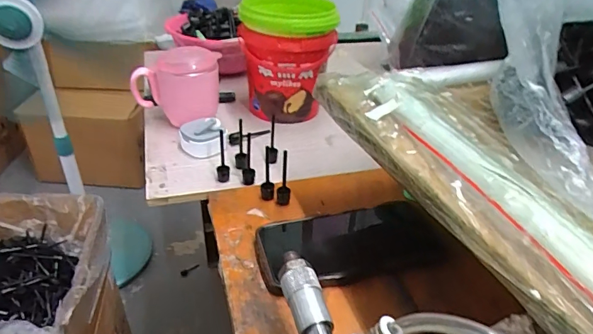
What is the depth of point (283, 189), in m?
0.422
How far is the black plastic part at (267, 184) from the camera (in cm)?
43.5
